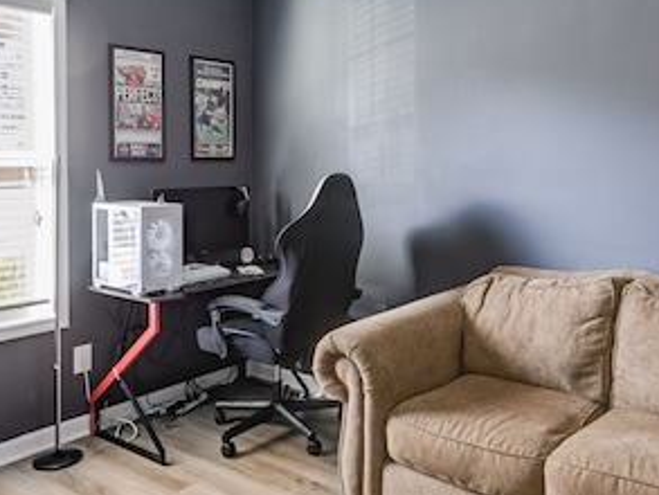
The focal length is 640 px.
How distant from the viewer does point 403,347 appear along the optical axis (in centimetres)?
237

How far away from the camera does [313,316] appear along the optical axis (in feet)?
9.58

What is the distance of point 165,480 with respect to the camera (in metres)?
2.85

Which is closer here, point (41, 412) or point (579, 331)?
point (579, 331)

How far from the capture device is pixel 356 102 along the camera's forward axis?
3384mm

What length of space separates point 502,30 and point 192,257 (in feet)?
6.32

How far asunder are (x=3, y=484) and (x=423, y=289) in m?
1.96

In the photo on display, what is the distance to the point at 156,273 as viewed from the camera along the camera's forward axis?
115 inches

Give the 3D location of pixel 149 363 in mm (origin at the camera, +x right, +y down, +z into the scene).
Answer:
(-918, 581, 3566)

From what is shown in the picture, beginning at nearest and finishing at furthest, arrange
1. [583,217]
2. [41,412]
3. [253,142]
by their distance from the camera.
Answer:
1. [583,217]
2. [41,412]
3. [253,142]

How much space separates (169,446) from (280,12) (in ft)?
7.78

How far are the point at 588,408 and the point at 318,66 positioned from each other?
2264mm

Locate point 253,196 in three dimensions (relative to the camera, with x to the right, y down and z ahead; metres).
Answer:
(-0.45, -0.33, 3.99)

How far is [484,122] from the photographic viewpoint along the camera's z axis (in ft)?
9.45

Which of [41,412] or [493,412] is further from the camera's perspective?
[41,412]

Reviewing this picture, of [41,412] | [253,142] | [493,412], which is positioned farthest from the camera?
[253,142]

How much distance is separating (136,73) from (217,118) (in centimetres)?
55

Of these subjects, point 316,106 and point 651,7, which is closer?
point 651,7

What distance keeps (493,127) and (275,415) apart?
68.1 inches

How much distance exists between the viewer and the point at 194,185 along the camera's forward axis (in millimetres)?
3665

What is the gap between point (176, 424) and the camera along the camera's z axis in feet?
11.2

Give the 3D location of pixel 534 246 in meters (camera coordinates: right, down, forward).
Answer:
(0.93, -0.01, 2.80)

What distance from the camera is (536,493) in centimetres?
192
